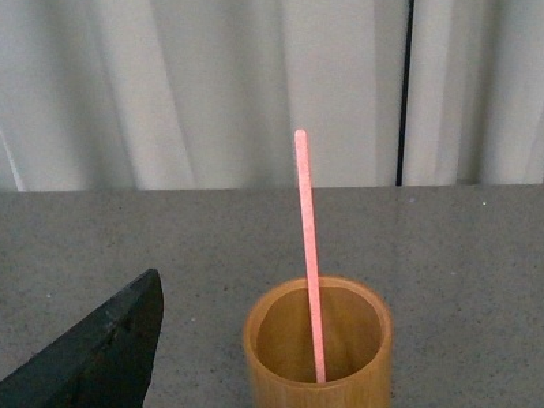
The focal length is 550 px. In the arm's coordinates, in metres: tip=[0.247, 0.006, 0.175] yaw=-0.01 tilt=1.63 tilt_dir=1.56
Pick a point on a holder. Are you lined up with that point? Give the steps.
Holder: at (318, 401)
Where the gripper would land, going straight down: below the image
Offset right in the image ≈ -0.018 m
Offset up in the image ≈ 0.102 m
Image right, in the arm's axes = (cos(yaw), sin(yaw)) = (cos(-0.01), sin(-0.01)) = (1.000, -0.010)
Image up, in the arm's axes = (-sin(yaw), cos(yaw)) = (0.010, 1.000)
Move = offset right × image right + offset up × image up = -0.018 × (1.000, -0.010) + 0.102 × (0.010, 1.000) = (-0.017, 0.102) m
New position = tip + move = (0.247, 0.006) + (-0.017, 0.102) = (0.230, 0.108) m
Length of the move = √((-0.017)² + 0.102²) = 0.103 m
Lined up (within 0.02 m)? 0.103 ≥ 0.02, so no
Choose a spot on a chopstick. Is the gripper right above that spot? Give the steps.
Chopstick: at (307, 238)
Where the gripper would land, going straight down: below the image
Offset right in the image ≈ -0.024 m
Offset up in the image ≈ 0.178 m
Image right, in the arm's axes = (cos(yaw), sin(yaw)) = (cos(-0.01), sin(-0.01)) = (1.000, -0.010)
Image up, in the arm's axes = (-sin(yaw), cos(yaw)) = (0.010, 1.000)
Move = offset right × image right + offset up × image up = -0.024 × (1.000, -0.010) + 0.178 × (0.010, 1.000) = (-0.022, 0.178) m
New position = tip + move = (0.247, 0.006) + (-0.022, 0.178) = (0.225, 0.184) m
Length of the move = √((-0.022)² + 0.178²) = 0.179 m
Lined up (within 0.02 m)? 0.179 ≥ 0.02, so no
